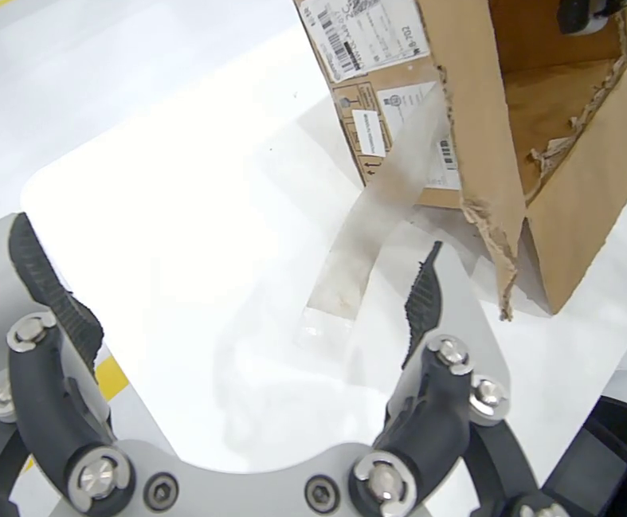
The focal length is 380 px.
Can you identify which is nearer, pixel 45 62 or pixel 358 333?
pixel 358 333

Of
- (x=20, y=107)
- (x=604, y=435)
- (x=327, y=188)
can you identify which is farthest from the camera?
(x=20, y=107)

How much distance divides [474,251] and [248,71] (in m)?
0.40

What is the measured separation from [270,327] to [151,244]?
0.516ft

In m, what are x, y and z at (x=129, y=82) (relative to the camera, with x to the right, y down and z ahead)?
(-0.762, -0.741, 1.438)

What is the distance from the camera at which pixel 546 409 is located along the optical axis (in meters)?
0.35

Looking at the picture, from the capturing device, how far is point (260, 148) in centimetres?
47.2

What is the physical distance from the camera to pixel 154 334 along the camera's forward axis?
0.34 m

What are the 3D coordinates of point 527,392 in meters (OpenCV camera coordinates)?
(0.175, 0.110, 0.355)

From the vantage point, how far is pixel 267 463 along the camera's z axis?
302mm

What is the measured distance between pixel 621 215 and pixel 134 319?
1.741 ft

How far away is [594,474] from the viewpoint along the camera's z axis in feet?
2.15

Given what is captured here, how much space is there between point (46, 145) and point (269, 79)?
1180mm

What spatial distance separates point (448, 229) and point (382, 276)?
9.6 centimetres

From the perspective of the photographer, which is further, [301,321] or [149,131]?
[149,131]

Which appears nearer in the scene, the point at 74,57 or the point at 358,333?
the point at 358,333

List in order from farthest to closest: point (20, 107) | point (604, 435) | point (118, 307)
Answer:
point (20, 107)
point (604, 435)
point (118, 307)

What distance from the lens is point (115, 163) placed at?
1.463 feet

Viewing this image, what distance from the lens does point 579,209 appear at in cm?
38.0

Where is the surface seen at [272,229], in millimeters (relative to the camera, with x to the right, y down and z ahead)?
(-44, -31, 412)

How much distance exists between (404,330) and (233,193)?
22.9cm

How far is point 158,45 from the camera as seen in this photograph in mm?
1571

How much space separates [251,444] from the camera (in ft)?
1.01
